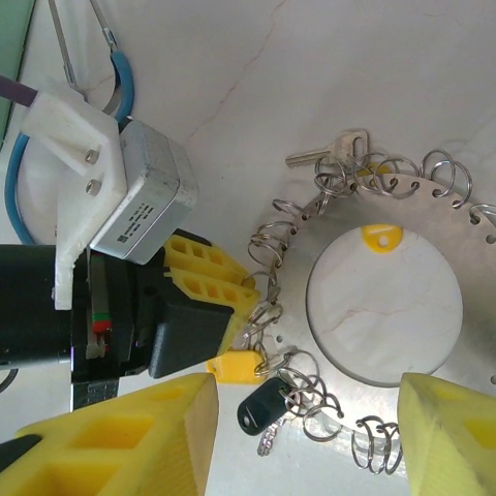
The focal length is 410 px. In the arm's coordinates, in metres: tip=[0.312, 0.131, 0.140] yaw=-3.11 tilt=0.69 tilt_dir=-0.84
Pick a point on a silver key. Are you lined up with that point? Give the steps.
Silver key: pixel (331, 151)
Going straight down, the gripper lands at: (425, 322)
Error right in the picture ≈ -0.052 m
Error up in the picture ≈ 0.095 m
Picture right, in the arm's axes = (cos(yaw), sin(yaw)) = (cos(-3.11), sin(-3.11)) = (-1.000, -0.032)
Picture up, in the arm's axes = (-sin(yaw), cos(yaw)) = (0.032, -1.000)
Move = error right × picture right + error up × picture up = -0.052 × (-1.000, -0.032) + 0.095 × (0.032, -1.000) = (0.055, -0.093) m
Goal = tip + move = (0.312, 0.131) + (0.055, -0.093) = (0.367, 0.038) m
Length of the move = √(0.055² + (-0.093)²) = 0.108 m
Lined up (within 0.02 m)? 0.108 ≥ 0.02, so no
